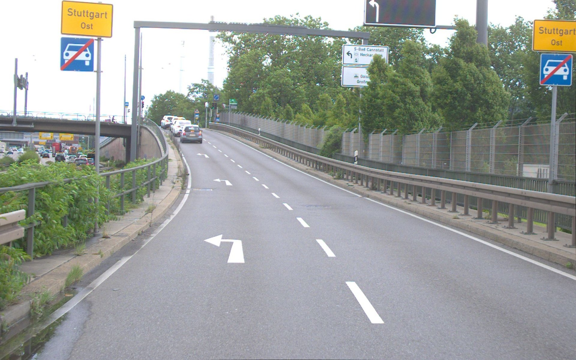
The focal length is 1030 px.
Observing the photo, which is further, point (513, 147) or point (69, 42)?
point (513, 147)

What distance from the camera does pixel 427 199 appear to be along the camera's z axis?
32.1m

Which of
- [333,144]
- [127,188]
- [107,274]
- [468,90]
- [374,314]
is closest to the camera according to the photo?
[374,314]

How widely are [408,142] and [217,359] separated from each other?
31009mm

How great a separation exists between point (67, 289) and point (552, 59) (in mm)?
11476

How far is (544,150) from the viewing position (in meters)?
21.9

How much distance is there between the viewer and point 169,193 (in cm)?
3262

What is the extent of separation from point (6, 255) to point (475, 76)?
21.1m

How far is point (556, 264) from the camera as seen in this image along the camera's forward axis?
15478 millimetres

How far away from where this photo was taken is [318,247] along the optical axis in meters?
17.4

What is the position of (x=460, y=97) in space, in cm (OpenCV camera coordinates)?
(500, -224, 2946)

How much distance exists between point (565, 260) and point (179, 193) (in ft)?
63.7

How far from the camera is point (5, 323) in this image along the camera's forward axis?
8.81 metres

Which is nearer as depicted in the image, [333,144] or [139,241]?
[139,241]

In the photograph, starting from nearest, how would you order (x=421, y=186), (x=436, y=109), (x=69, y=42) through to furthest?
(x=69, y=42) < (x=421, y=186) < (x=436, y=109)

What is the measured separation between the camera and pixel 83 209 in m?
15.8

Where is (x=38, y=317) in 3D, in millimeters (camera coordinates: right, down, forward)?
(-2328, 1316, 9654)

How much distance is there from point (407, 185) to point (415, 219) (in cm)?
891

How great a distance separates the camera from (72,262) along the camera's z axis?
44.2 feet

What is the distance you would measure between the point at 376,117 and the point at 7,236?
35.4 m

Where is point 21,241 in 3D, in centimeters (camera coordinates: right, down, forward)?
(-285, 70, 1104)

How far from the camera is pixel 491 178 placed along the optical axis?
25301mm

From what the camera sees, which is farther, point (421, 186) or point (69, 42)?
point (421, 186)
